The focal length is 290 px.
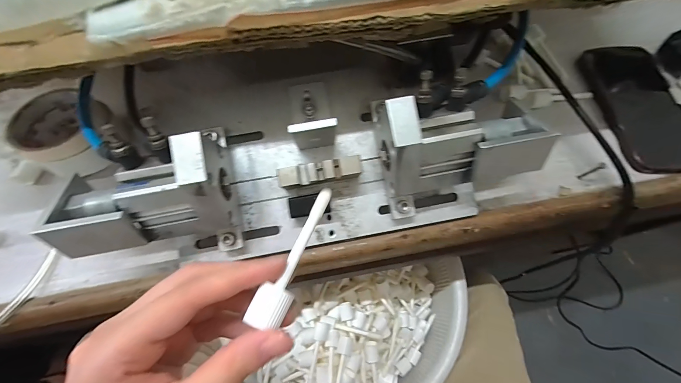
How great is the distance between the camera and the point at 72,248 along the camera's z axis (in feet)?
0.717

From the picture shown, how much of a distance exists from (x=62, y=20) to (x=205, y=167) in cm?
13.0

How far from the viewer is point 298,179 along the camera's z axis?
0.243m

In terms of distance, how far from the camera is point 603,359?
2.656 ft

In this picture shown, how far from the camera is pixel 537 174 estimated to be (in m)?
0.308

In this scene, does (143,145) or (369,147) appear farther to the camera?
(369,147)

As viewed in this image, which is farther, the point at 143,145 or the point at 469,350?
the point at 469,350

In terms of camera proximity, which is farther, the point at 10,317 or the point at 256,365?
the point at 10,317

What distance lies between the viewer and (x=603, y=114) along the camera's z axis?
334 millimetres

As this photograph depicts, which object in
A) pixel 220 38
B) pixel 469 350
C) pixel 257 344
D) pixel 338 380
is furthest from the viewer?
pixel 469 350

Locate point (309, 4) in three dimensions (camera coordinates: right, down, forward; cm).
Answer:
(-1.9, -11.5, 18.0)

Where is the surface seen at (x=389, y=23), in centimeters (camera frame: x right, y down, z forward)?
(3.2, -11.1, 19.3)

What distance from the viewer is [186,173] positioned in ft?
0.667

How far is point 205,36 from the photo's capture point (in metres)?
0.185

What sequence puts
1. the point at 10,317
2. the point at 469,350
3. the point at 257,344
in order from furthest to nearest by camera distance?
1. the point at 469,350
2. the point at 10,317
3. the point at 257,344

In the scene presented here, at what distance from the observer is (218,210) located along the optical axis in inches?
8.86

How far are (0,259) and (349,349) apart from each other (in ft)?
1.255

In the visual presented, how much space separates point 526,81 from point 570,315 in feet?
3.013

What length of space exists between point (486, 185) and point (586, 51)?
0.796 ft

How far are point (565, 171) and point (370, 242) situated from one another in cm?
22.3

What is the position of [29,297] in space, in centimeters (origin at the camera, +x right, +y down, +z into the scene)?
(-28.4, 9.7, 26.7)

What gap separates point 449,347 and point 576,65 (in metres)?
0.401

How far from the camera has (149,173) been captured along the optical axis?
212 millimetres
